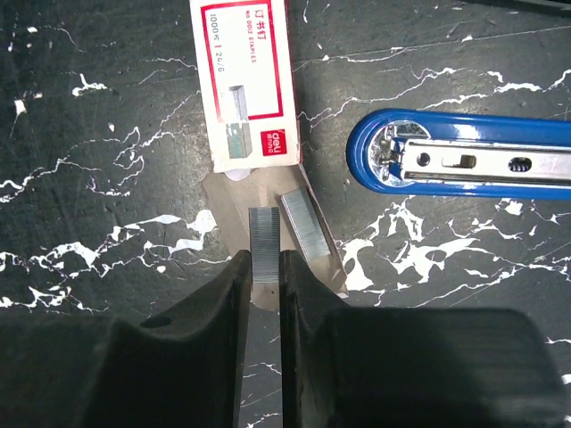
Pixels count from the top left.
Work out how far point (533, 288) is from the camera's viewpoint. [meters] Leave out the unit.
0.174

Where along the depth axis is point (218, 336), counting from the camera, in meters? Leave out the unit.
0.060

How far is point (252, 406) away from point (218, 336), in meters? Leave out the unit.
0.166

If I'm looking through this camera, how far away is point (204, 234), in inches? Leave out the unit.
6.8

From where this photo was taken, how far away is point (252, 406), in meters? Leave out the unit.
0.200

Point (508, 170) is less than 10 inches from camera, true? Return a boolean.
True

